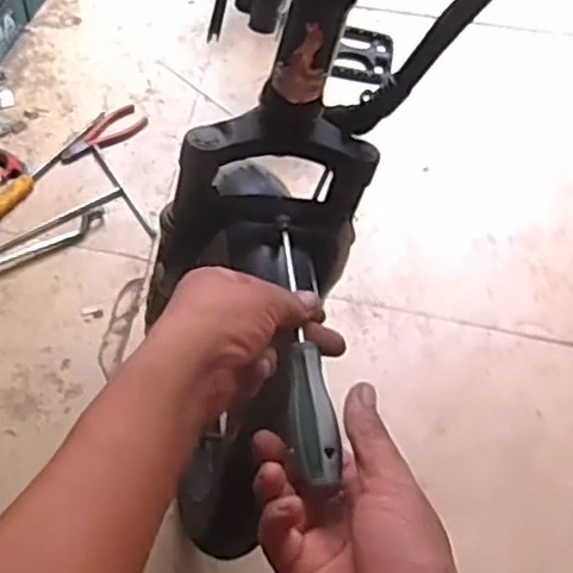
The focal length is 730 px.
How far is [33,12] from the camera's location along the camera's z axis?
3.900 ft

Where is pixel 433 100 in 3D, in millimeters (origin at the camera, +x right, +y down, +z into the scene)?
(224, -292, 1173)

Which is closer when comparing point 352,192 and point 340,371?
point 352,192

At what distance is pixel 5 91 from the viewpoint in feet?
3.60

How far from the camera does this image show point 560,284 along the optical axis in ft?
3.42

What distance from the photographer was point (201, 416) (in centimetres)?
41.8

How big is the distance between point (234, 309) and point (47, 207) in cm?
65.9

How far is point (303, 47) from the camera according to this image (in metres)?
0.50

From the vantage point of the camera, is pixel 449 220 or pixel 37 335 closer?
pixel 37 335

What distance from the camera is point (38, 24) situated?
46.41 inches

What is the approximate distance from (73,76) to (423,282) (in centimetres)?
63.0

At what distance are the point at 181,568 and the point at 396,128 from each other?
2.258ft

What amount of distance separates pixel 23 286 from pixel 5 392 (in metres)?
0.15

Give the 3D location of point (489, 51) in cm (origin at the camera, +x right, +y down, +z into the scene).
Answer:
(33.0, -39.1, 125.3)

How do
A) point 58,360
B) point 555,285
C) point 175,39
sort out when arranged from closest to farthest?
point 58,360
point 555,285
point 175,39

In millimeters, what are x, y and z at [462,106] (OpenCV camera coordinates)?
(269, -283, 1182)

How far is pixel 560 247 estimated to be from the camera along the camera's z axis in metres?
1.07

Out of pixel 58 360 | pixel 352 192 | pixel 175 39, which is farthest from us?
pixel 175 39

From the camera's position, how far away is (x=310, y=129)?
55.3cm

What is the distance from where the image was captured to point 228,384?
0.44 meters

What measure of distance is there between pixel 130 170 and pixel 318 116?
556 mm

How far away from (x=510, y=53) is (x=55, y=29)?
76.5 cm
